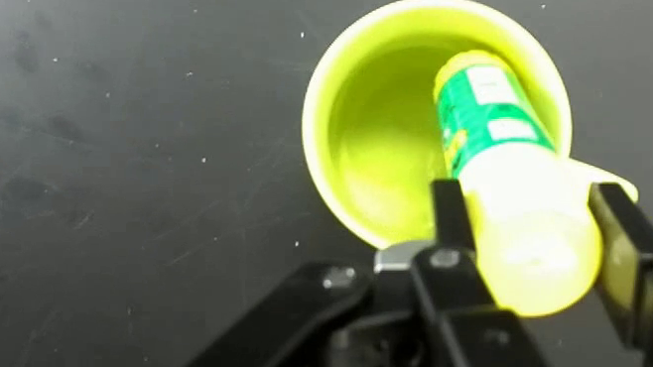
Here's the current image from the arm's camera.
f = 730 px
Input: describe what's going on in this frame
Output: A black gripper has its jaws around a green and white glue stick with a yellow end, over a yellow-green cup. The cup sits on a dark, lightly scratched surface with small white specks. The lower right of the image is overexposed.
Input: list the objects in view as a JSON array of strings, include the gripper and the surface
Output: ["glue stick", "yellow-green cup", "black gripper", "dark surface"]
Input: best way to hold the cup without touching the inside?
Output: Grip it by the handle.
Input: Estimate the true distance between point (x=586, y=251) and the cup located at (x=377, y=134). Measure in mm.
Output: about 171 mm
Input: Looking at this photo, is point (x=586, y=251) or point (x=587, y=311) farther from where the picture was taken?
Output: point (x=587, y=311)
Input: Distance of point (x=353, y=63) from the lens in mm?
Output: about 244 mm
